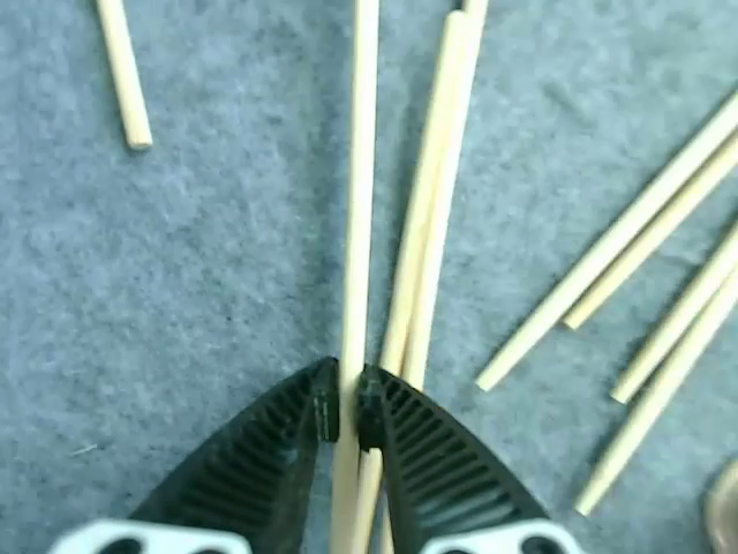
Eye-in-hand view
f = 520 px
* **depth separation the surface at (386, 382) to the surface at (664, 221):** 20 millimeters
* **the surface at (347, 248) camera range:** 130 millimeters
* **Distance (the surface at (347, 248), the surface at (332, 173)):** 21 millimeters
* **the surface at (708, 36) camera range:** 137 millimeters
